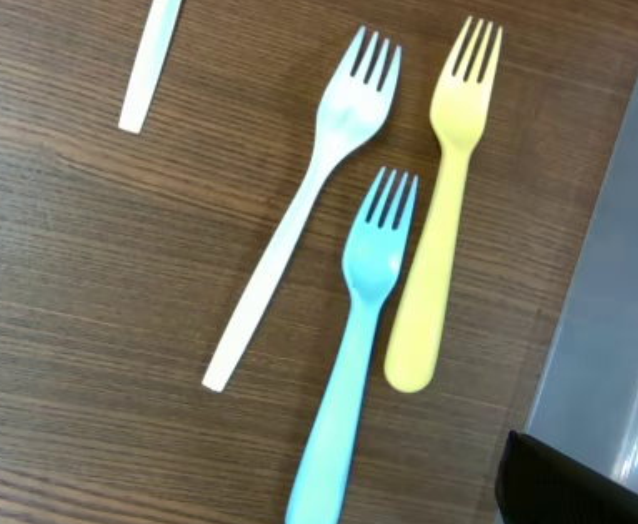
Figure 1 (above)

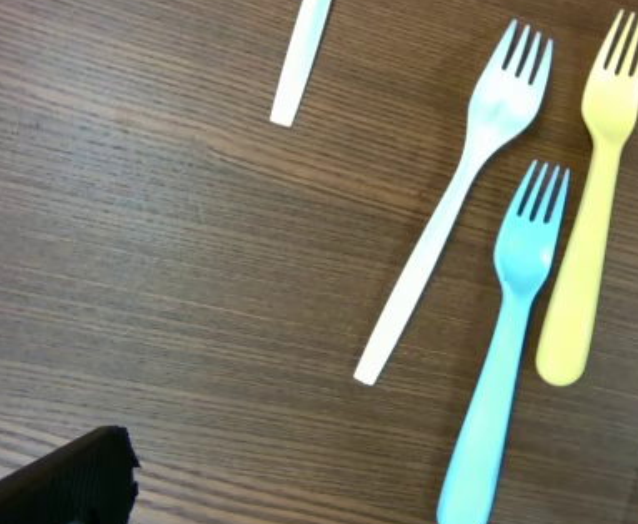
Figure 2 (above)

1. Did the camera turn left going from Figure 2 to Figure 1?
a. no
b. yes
a. no
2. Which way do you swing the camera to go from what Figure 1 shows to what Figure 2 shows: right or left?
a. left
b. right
a. left
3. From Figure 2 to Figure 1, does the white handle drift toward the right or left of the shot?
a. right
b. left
b. left
